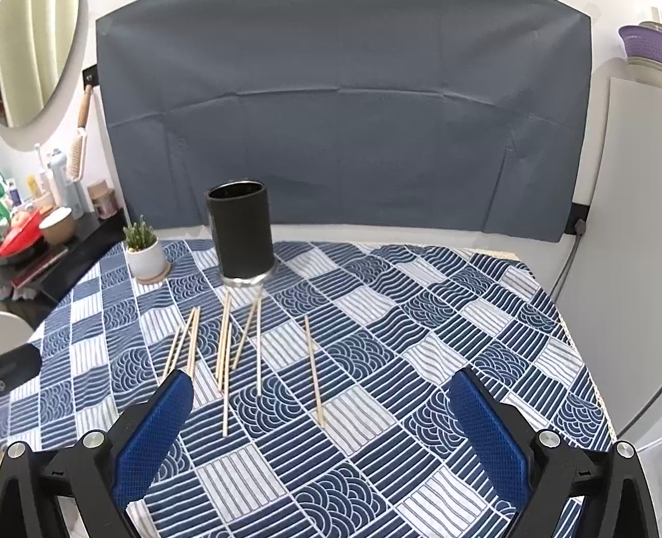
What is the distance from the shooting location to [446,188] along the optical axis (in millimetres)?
658

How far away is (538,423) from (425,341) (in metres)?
0.20

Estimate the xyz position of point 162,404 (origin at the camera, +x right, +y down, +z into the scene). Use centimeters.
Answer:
(-5.2, 4.1, 8.1)

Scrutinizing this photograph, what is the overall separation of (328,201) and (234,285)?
0.29 m

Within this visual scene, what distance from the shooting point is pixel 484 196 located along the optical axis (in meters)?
0.66

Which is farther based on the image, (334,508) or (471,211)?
(471,211)

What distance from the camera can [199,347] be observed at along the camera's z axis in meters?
0.42

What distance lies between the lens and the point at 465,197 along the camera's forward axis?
26.18 inches

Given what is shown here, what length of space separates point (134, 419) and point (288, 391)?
31.6cm

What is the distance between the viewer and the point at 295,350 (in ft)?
1.40

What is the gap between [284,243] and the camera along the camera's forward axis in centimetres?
67.2

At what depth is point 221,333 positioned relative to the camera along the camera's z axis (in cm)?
44.6

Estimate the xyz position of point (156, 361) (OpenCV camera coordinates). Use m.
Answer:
(-0.250, 0.131, 0.393)

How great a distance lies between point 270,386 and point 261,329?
0.11 meters

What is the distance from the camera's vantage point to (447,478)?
0.26m

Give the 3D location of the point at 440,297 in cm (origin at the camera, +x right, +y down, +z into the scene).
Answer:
(18.5, 4.7, 51.4)

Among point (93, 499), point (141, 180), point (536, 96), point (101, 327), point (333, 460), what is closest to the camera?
point (93, 499)

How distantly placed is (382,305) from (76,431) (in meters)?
0.50

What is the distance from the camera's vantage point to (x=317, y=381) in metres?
0.38

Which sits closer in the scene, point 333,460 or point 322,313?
point 333,460

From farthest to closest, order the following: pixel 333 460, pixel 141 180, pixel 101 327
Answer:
pixel 141 180, pixel 101 327, pixel 333 460

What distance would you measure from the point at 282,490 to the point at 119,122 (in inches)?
32.73

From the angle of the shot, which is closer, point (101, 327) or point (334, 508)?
point (334, 508)
